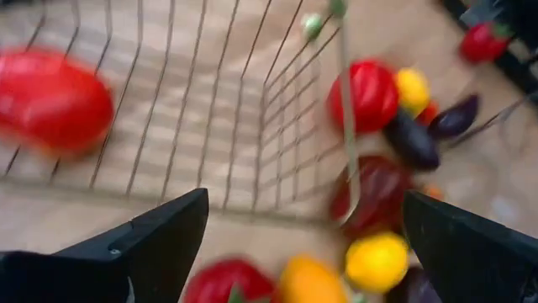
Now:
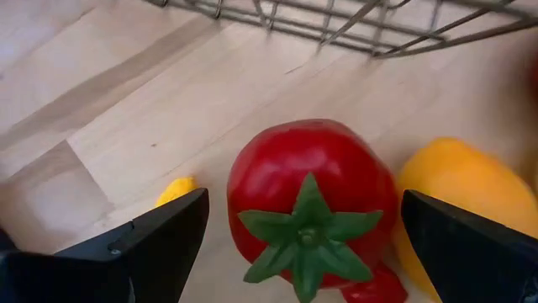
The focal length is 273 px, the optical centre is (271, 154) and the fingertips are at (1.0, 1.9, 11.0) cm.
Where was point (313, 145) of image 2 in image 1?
[235, 270]
